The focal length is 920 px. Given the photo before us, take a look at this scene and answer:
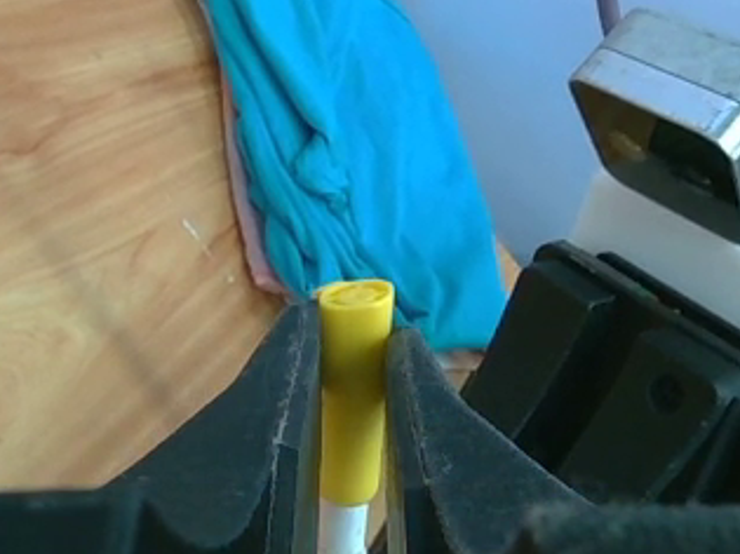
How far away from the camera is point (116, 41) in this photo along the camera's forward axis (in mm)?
488

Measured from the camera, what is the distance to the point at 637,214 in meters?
0.22

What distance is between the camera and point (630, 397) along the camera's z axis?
0.19m

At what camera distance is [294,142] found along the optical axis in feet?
1.68

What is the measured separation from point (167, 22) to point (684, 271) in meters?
0.40

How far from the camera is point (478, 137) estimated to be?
0.77 m

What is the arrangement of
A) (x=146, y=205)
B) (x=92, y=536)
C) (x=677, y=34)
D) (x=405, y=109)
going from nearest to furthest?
(x=92, y=536) → (x=677, y=34) → (x=146, y=205) → (x=405, y=109)

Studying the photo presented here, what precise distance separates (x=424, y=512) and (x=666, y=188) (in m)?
0.15

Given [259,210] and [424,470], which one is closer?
[424,470]

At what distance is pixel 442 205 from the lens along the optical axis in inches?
24.10

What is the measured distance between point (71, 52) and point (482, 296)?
0.29m

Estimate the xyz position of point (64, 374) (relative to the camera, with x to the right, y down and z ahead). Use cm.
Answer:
(-12.3, 3.9, 37.1)

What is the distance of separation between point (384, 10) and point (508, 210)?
20.6 cm

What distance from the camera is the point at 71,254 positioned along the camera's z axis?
0.40 m

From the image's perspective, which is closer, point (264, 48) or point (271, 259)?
point (271, 259)

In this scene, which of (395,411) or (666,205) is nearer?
(395,411)

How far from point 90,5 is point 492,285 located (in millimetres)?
300

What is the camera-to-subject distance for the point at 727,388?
18.3cm

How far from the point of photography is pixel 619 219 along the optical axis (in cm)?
22.1

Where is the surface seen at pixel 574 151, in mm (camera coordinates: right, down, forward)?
(165, -102, 741)

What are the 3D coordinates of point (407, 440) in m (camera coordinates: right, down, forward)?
(0.004, 0.017, 0.097)

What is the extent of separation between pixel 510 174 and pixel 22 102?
1.473 ft

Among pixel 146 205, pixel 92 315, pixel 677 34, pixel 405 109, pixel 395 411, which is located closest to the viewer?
pixel 395 411
